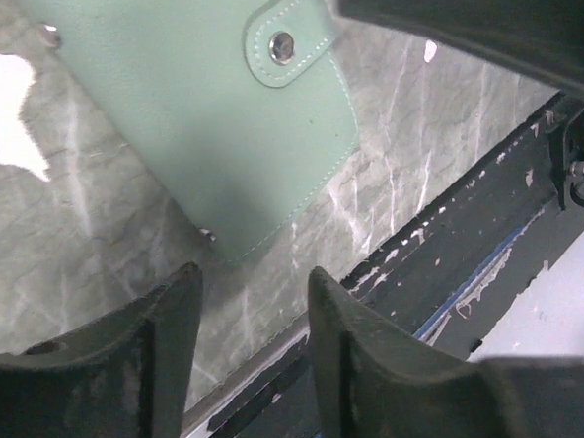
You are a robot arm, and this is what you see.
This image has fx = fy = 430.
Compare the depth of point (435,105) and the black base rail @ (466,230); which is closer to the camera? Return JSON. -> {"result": "point (435,105)"}
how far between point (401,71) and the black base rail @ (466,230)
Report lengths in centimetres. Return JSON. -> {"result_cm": 10.8}
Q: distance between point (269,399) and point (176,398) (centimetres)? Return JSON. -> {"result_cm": 8.6}
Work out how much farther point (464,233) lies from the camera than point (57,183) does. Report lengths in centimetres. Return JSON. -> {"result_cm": 13.5}
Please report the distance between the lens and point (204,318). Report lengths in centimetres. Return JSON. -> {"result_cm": 15.9}
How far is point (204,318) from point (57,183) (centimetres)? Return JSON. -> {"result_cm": 7.1}
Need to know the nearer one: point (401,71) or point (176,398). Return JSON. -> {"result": "point (176,398)"}
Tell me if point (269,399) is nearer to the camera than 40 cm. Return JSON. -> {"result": true}
